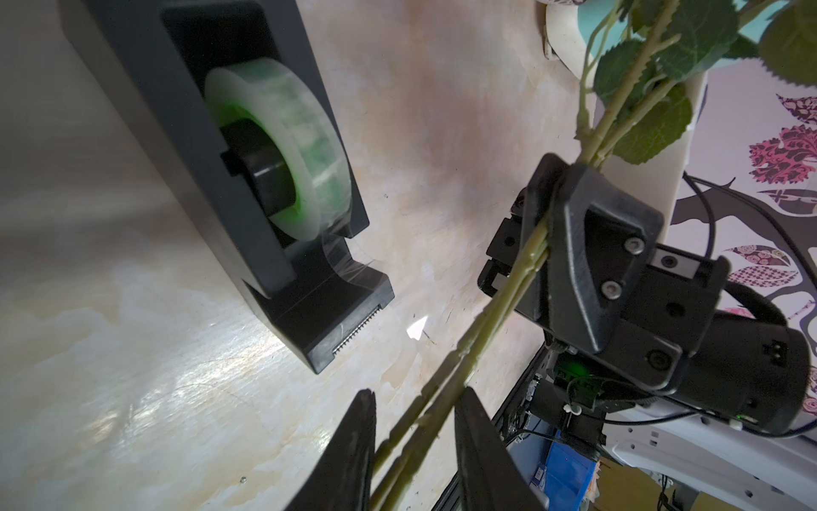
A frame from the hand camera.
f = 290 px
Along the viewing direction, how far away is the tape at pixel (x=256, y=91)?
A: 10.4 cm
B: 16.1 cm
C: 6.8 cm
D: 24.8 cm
C
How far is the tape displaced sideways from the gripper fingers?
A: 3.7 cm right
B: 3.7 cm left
B
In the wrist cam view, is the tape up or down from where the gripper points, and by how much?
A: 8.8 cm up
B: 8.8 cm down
A
